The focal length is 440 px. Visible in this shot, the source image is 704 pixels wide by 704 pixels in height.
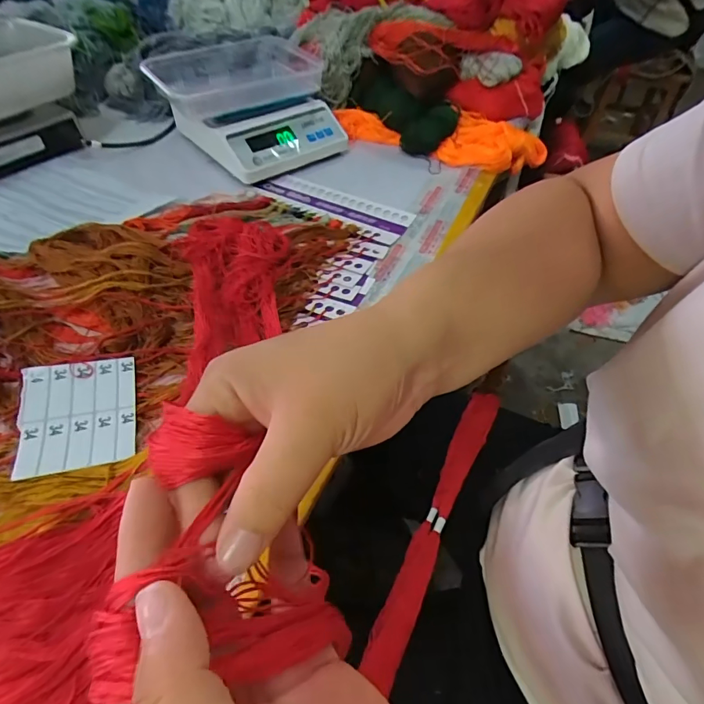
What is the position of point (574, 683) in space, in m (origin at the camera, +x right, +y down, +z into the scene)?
(0.138, 0.206, 0.274)

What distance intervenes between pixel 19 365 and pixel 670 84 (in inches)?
83.50

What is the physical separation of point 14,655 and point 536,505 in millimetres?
348

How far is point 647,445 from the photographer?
246 millimetres

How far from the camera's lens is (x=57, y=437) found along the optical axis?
341mm

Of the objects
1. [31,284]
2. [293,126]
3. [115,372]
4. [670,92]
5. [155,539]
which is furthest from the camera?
[670,92]

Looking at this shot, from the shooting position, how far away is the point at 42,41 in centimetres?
63.1

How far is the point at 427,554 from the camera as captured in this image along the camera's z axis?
1.405 ft

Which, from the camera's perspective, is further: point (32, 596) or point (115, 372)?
point (115, 372)

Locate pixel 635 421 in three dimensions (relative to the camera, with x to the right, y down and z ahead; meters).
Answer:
(0.166, 0.041, 0.259)

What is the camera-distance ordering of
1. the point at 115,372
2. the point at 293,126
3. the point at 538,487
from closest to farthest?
the point at 538,487 < the point at 115,372 < the point at 293,126

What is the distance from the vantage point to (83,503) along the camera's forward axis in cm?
30.8

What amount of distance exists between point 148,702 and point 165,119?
2.801ft

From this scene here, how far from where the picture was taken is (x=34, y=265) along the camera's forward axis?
440 millimetres

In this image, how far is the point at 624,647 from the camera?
0.873 ft

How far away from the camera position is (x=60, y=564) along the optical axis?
0.280 meters

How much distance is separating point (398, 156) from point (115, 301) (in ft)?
1.630

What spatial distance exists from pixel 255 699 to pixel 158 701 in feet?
0.187

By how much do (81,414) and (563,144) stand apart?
4.254 feet

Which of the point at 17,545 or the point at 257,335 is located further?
the point at 257,335

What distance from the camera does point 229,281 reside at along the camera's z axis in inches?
17.77

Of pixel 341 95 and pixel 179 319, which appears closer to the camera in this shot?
pixel 179 319

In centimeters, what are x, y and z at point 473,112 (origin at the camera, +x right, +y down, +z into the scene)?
(19.3, -38.2, 70.4)
